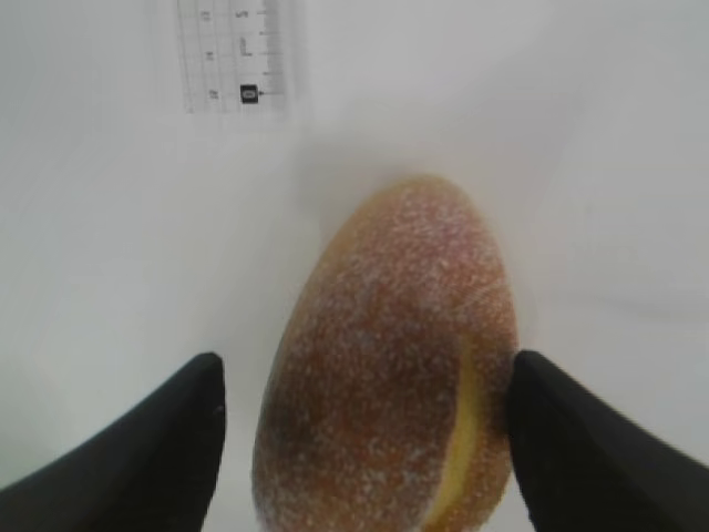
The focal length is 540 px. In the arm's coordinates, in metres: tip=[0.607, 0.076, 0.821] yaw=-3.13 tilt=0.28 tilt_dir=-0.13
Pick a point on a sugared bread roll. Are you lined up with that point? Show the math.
Sugared bread roll: at (389, 366)
Going straight down, the gripper lands at: (365, 391)
Gap right in the image ≈ 0.006 m
Gap up in the image ≈ 0.012 m
Image right, in the arm's axes = (cos(yaw), sin(yaw)) = (cos(-3.13), sin(-3.13)) = (-1.000, -0.012)
Image up, in the arm's axes = (-sin(yaw), cos(yaw)) = (0.012, -1.000)
Move = gap right * image right + gap up * image up = 0.006 * (-1.000, -0.012) + 0.012 * (0.012, -1.000) = (-0.006, -0.012) m
Goal = tip + move = (0.607, 0.076) + (-0.006, -0.012) = (0.601, 0.064) m
Length of the move = sqrt((-0.006)^2 + (-0.012)^2) = 0.013 m
Lined up (within 0.02 m)? 0.013 < 0.02, so yes
